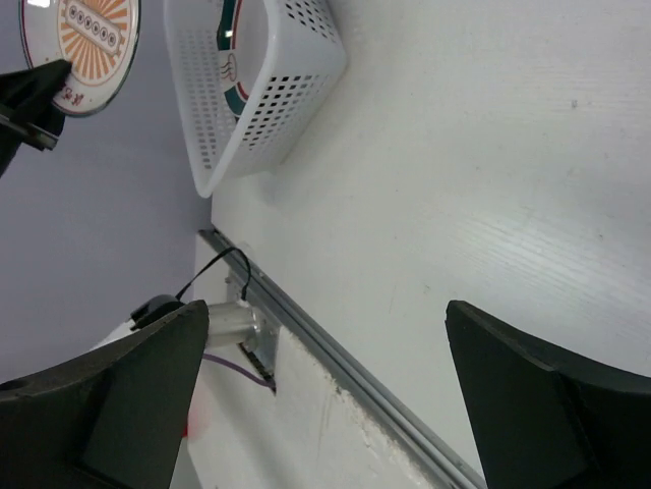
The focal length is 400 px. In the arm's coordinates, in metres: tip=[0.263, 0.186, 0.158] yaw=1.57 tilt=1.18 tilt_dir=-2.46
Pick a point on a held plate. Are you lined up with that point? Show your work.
Held plate: pixel (92, 36)
Going straight down, the gripper lands at: (558, 276)
Offset right in the image ~ -0.360 m
Offset up in the image ~ 0.233 m
Image right, in the arm's axes = (cos(yaw), sin(yaw)) = (cos(1.57), sin(1.57)) = (0.001, 1.000)
Image up, in the arm's axes = (-sin(yaw), cos(yaw)) = (-1.000, 0.001)
Move = offset right * image right + offset up * image up = -0.360 * (0.001, 1.000) + 0.233 * (-1.000, 0.001) = (-0.233, -0.360) m
Goal = tip + move = (0.263, 0.186) + (-0.233, -0.360) = (0.030, -0.174) m
Length of the move = sqrt((-0.233)**2 + (-0.360)**2) = 0.429 m
Lined up (within 0.02 m)? 0.429 >= 0.02, so no
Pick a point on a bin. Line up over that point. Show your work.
Bin: pixel (275, 92)
Going straight down, the gripper lands at: (558, 276)
Offset right in the image ~ -0.213 m
Offset up in the image ~ 0.156 m
Image right, in the arm's axes = (cos(yaw), sin(yaw)) = (cos(1.57), sin(1.57)) = (0.001, 1.000)
Image up, in the arm's axes = (-sin(yaw), cos(yaw)) = (-1.000, 0.001)
Move = offset right * image right + offset up * image up = -0.213 * (0.001, 1.000) + 0.156 * (-1.000, 0.001) = (-0.156, -0.213) m
Goal = tip + move = (0.263, 0.186) + (-0.156, -0.213) = (0.107, -0.027) m
Length of the move = sqrt((-0.156)**2 + (-0.213)**2) = 0.264 m
Lined up before moving (within 0.02 m)? 0.264 >= 0.02, so no
